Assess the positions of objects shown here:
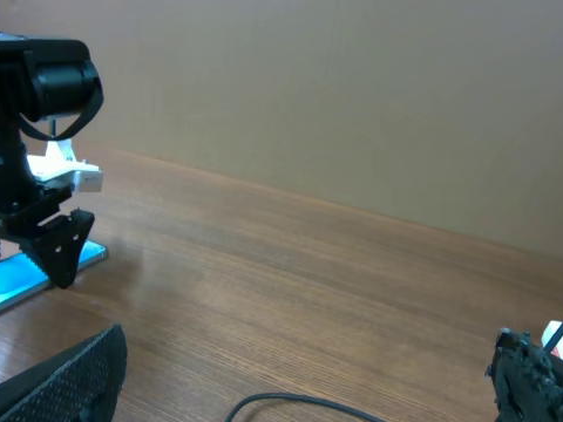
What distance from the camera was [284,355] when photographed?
13.14 inches

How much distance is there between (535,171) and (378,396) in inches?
16.01

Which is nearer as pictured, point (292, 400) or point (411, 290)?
point (292, 400)

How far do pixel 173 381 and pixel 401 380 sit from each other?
0.188 meters

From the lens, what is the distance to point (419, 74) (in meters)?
0.525

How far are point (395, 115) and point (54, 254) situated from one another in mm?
464

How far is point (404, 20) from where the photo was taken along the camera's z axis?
50.7 cm

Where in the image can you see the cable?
[289, 396]

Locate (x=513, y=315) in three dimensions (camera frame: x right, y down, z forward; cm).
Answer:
(26.0, 11.8, 40.6)

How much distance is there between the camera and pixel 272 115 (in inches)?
25.08

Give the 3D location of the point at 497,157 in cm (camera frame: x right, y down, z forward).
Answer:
(31.2, -7.7, 52.3)

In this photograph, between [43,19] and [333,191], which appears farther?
[43,19]

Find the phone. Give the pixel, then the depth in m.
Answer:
[9, 281], 0.383 m

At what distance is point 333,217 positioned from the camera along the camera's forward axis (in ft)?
1.950

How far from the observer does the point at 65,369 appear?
0.246ft

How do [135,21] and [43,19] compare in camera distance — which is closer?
[135,21]

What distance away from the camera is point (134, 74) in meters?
0.715

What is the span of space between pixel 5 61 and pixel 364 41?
424 mm

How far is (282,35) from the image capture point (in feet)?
1.909
